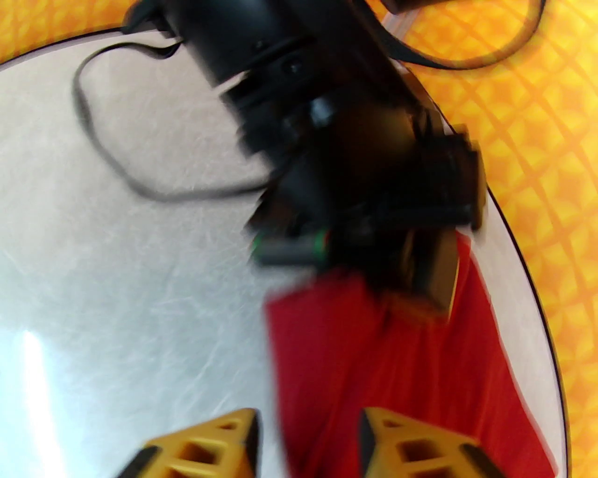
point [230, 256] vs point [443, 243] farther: Point [230, 256].
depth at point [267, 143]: 0.092 metres.
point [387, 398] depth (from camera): 0.167 metres.
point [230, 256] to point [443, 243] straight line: 0.126 metres.
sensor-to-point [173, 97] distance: 0.245 metres.
